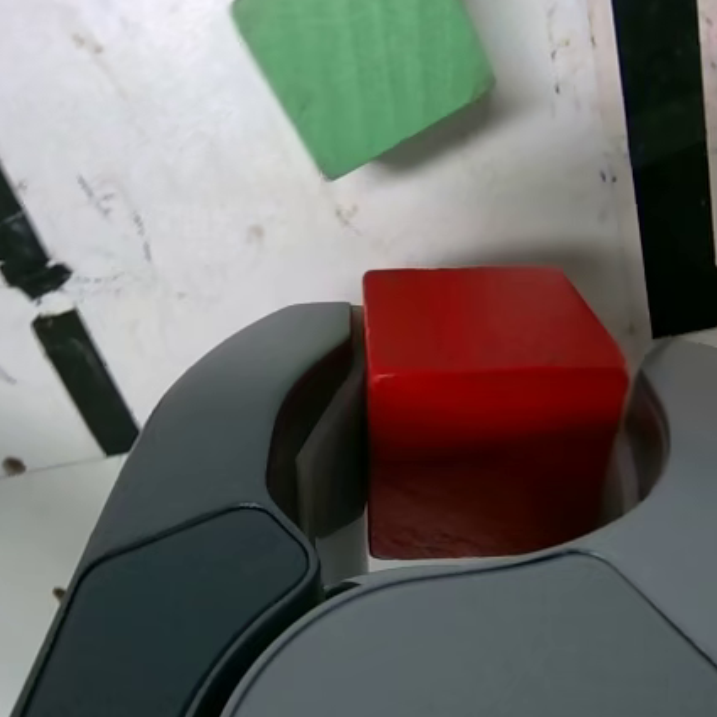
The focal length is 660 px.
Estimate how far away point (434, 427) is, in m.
0.10
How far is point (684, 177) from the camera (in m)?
0.17
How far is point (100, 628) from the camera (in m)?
0.06
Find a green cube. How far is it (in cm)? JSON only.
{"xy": [363, 64], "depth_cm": 13.4}
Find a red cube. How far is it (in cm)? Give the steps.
Position in the image: (491, 402)
Endpoints: (369, 415), (625, 407)
Size in pixels = √((625 − 369)² + (415 − 407)²) = 256 px
Physical size ≈ 3.6 cm
Depth = focal length × physical size / size in pixels = 660 × 3.6 / 256 = 9.3 cm
